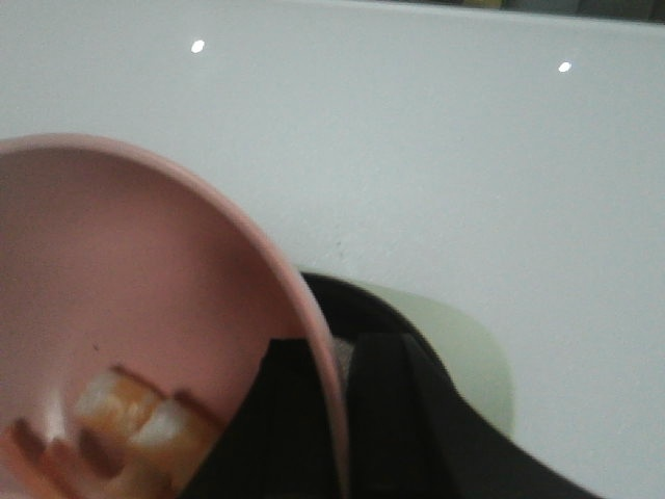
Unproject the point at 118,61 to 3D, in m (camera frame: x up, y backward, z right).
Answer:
(0.162, -0.475, -0.194)

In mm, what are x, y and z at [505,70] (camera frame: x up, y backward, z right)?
(132, -406, 139)

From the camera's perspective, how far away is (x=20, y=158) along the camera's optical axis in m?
0.12

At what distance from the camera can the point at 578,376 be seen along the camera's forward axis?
273mm

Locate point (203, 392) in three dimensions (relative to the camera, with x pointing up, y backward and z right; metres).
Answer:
(-0.046, -0.153, -0.038)

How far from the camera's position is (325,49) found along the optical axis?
1.471 feet

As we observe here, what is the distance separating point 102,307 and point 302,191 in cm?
22.0

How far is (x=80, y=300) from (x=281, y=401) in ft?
0.30

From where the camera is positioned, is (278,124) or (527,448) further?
(278,124)

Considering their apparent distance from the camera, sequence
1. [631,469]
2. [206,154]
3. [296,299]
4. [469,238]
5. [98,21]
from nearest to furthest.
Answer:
1. [296,299]
2. [631,469]
3. [469,238]
4. [206,154]
5. [98,21]

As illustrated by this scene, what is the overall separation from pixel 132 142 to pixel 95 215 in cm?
30.0

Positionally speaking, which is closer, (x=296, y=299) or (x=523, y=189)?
(x=296, y=299)

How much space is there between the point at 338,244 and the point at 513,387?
0.436 feet

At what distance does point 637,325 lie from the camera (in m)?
0.28

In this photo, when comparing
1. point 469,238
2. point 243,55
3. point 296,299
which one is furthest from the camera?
point 243,55

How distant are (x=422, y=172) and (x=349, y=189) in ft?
0.17

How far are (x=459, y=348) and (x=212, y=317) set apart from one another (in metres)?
0.18

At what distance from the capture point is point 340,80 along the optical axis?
42.4cm

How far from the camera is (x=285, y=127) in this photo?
0.40 metres

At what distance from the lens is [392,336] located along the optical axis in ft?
0.37

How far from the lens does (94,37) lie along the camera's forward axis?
0.50 metres

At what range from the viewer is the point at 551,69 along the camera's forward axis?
40.1 centimetres

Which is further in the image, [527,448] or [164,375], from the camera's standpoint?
[527,448]
